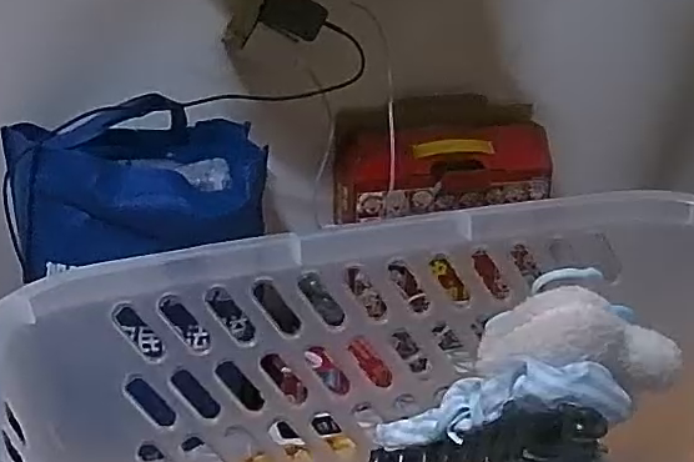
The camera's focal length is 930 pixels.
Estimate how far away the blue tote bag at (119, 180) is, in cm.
95.8
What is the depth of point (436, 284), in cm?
34.3
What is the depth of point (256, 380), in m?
0.338
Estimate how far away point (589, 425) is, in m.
0.273
